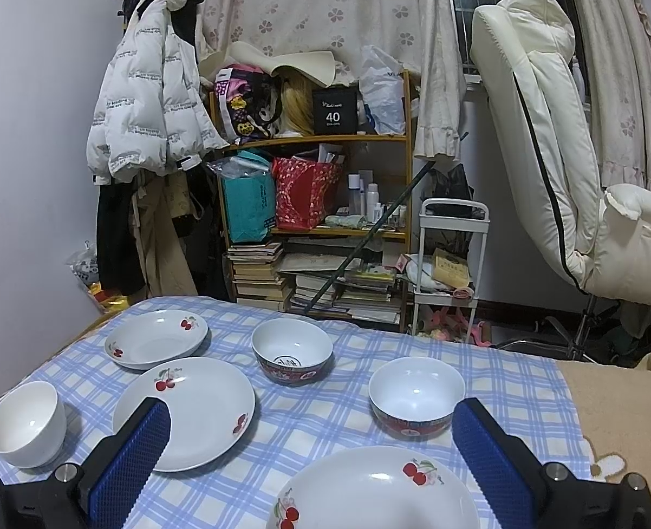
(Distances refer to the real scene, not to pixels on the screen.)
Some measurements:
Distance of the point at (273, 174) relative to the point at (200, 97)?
0.407 m
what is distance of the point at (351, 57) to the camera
1.127 m
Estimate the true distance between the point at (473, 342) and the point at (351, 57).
1.204 m
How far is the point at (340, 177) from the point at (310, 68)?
0.458 m
